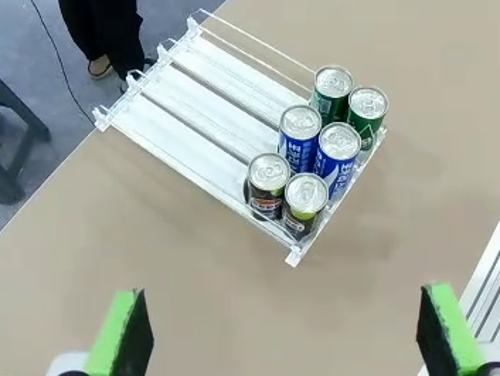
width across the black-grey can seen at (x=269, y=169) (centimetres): 4.4
